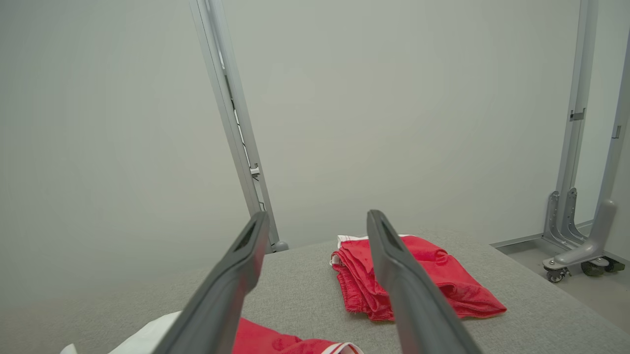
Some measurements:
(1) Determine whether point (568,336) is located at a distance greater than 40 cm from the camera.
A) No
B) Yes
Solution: A)
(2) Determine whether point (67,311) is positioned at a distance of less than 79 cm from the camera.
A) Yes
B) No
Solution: A)
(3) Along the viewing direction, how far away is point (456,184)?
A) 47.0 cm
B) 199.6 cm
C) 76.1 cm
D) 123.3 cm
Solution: C)
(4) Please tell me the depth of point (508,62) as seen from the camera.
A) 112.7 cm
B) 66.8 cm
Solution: B)
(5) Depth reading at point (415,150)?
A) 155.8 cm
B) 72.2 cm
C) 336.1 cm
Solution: B)
